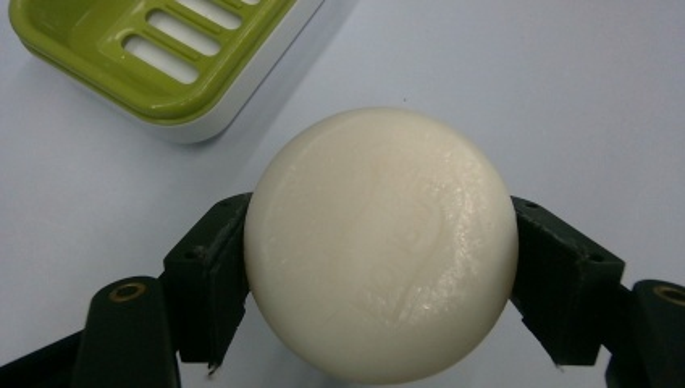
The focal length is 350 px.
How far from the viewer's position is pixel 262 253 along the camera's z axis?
0.075 m

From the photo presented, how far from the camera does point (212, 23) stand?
0.167 metres

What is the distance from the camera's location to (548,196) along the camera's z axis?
167 mm

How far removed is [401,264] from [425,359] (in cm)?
1.9

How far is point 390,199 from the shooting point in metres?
0.076

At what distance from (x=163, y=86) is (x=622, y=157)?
22.4cm

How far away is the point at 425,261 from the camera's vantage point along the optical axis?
0.239ft

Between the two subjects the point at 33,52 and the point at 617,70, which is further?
the point at 617,70

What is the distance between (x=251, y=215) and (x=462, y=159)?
5.0cm

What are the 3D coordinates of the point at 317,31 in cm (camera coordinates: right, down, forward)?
(-1.3, -8.6, 18.4)

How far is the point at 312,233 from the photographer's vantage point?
0.246ft

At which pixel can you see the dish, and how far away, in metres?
[154, 65], 0.163 metres

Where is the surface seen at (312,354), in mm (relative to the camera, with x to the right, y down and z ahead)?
(-6, 33, 71)

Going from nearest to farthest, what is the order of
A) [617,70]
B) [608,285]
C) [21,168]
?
[608,285]
[21,168]
[617,70]

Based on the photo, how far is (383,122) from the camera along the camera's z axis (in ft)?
0.271

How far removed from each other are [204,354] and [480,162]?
7.2 cm

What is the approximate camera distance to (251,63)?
144 mm

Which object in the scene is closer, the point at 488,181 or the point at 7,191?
the point at 488,181
